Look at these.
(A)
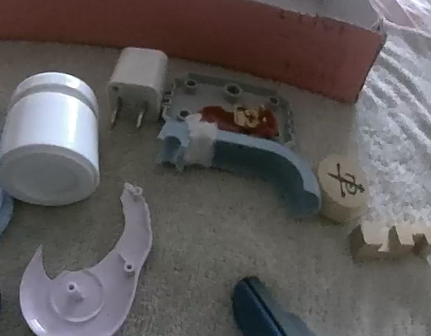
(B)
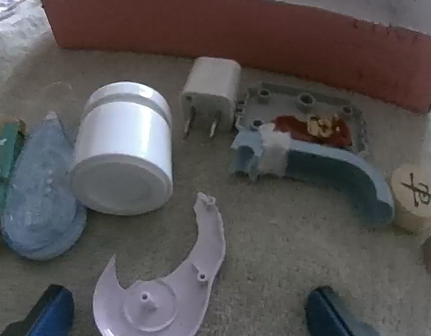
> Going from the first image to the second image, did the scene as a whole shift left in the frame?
no
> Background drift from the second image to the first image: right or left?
left
